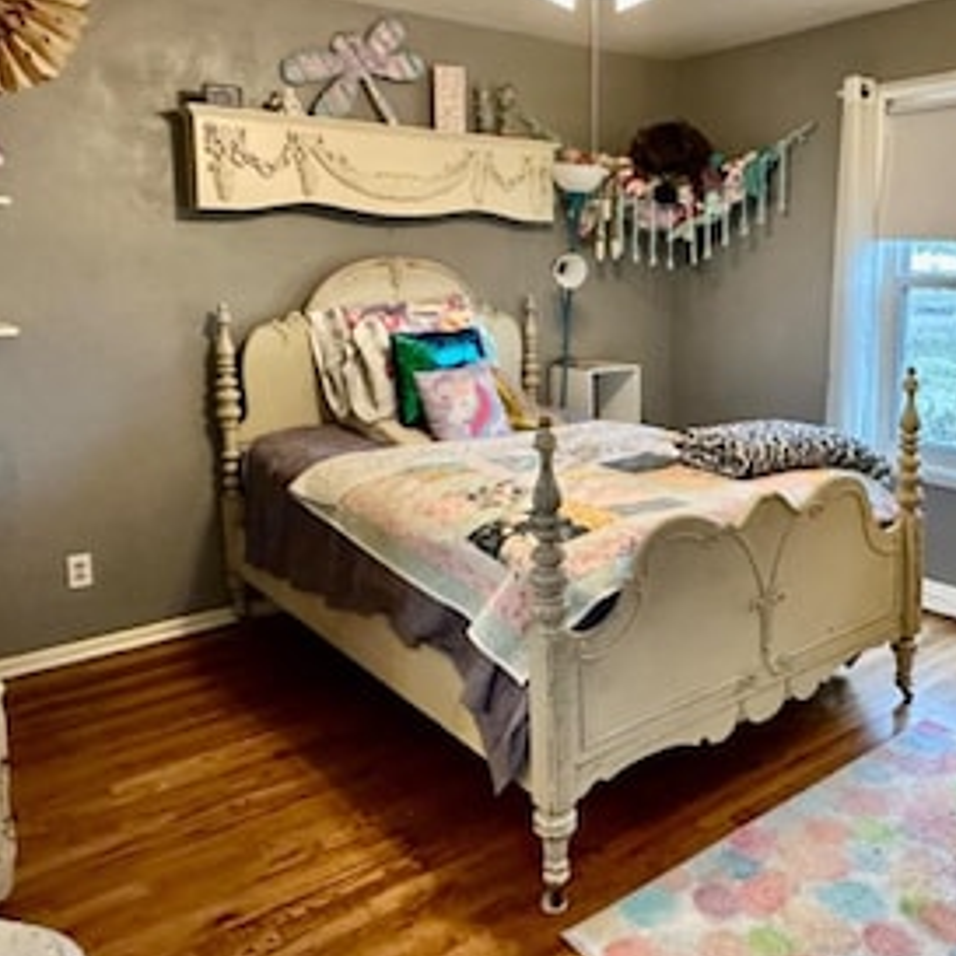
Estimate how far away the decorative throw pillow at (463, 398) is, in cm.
344.7
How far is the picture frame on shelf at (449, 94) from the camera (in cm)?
391.0
